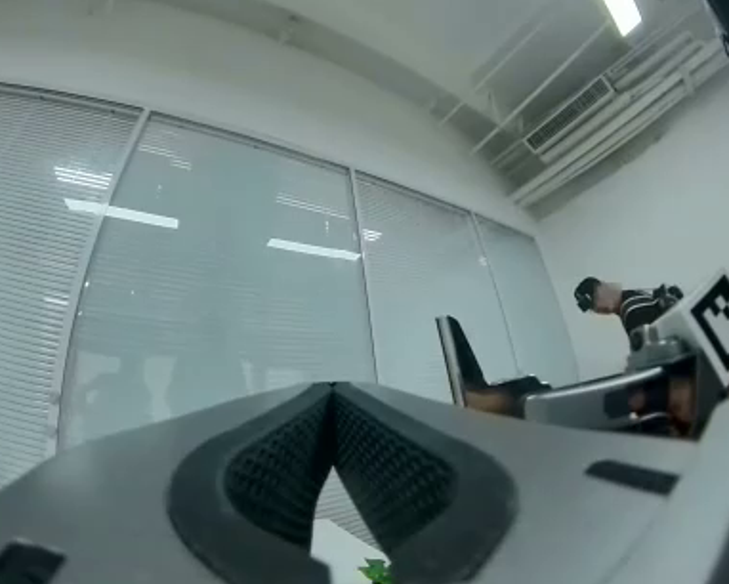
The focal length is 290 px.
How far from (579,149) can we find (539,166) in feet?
1.887

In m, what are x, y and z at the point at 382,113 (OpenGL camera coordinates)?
(0.192, 1.521, -2.181)

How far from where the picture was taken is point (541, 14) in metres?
1.541

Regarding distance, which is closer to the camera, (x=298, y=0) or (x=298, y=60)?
(x=298, y=0)

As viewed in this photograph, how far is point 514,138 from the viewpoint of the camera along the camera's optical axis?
285.1 cm

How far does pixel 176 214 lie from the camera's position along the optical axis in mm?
951

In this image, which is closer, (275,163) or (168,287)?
(168,287)

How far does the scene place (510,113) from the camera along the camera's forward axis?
255.2cm

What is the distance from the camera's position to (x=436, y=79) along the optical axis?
216.8 centimetres

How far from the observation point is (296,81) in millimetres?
1709

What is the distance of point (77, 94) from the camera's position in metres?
0.752

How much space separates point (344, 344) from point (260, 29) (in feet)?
7.954

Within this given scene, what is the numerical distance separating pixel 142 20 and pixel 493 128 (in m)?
3.450

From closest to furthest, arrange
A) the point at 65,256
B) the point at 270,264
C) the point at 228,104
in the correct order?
1. the point at 65,256
2. the point at 270,264
3. the point at 228,104

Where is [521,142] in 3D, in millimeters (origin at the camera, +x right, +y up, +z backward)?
(1828, 1605, -2807)

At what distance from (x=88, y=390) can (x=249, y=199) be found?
3.147 ft

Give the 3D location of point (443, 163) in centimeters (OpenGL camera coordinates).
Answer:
(73.9, 113.4, -240.3)

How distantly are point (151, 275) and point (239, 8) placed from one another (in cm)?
217.7

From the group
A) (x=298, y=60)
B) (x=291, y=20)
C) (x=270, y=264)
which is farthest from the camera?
(x=298, y=60)

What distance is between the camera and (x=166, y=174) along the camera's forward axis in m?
0.970

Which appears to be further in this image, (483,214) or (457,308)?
(483,214)

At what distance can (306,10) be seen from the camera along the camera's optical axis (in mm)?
1478

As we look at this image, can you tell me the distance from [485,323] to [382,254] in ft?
2.846
